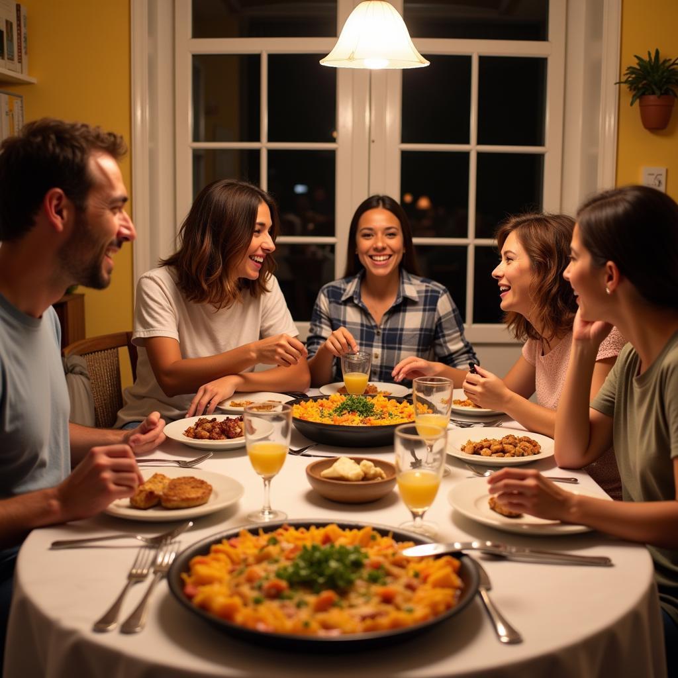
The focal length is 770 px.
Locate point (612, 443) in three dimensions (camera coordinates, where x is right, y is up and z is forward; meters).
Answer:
(0.64, -0.25, 1.80)

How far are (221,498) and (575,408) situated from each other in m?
0.81

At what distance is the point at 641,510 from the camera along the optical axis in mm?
1287

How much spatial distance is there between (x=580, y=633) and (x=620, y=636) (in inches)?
3.5

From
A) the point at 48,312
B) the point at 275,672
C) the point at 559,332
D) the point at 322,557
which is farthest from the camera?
the point at 559,332

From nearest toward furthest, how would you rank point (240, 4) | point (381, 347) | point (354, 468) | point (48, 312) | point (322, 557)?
1. point (322, 557)
2. point (354, 468)
3. point (48, 312)
4. point (381, 347)
5. point (240, 4)

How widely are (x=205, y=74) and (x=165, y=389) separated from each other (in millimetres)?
2224

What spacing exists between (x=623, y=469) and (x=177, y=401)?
147cm

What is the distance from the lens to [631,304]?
1526 millimetres

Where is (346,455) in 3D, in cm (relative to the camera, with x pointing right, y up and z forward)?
(2, -27, 180)

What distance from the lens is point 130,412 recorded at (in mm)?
2590

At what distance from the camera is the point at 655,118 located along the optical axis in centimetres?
375

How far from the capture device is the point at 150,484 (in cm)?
138

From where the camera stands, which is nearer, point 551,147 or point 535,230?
point 535,230

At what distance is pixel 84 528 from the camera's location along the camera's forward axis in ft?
4.25

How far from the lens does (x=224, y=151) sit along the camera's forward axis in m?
4.13

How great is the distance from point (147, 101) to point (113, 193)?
251 cm

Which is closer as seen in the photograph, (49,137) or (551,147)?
(49,137)

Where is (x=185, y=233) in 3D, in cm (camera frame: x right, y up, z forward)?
(-53, 37, 269)

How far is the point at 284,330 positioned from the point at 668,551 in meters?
1.66

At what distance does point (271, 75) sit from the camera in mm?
4070

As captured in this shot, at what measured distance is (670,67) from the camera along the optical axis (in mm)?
3709

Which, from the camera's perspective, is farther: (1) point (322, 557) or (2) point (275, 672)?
(1) point (322, 557)
